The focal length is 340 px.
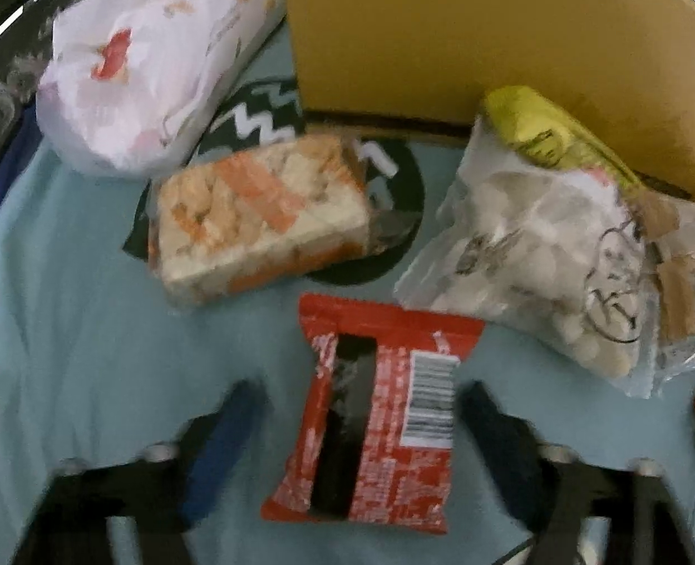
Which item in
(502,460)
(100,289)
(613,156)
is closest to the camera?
(502,460)

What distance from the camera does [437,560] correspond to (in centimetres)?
9.4

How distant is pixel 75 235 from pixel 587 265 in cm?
22.9

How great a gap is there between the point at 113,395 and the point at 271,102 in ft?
0.518

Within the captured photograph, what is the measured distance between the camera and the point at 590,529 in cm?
9.2

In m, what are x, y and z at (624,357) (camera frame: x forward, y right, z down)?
(0.092, 0.100, 0.026)

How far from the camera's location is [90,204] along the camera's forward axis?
14.8 cm

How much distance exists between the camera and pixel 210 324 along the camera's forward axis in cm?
12.6

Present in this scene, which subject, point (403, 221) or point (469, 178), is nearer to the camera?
point (469, 178)

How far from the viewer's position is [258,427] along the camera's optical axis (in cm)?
11.3

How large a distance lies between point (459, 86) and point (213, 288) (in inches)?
4.75

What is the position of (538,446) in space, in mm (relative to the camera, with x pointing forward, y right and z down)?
(71, 49, 41)

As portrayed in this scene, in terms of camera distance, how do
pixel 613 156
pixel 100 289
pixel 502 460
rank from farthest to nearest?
1. pixel 100 289
2. pixel 613 156
3. pixel 502 460

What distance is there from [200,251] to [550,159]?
0.395 feet

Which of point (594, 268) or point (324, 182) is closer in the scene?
point (594, 268)

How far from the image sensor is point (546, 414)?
11.2cm

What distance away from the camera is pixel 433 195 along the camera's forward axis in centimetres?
14.4

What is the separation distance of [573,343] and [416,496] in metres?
0.074

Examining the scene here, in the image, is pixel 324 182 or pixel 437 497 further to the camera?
pixel 324 182

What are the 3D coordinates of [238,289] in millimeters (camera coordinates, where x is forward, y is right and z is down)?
(120, -39, 2)

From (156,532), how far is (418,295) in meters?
0.095

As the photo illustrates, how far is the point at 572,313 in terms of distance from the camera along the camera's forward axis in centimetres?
9.5

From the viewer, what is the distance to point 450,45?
9.7cm
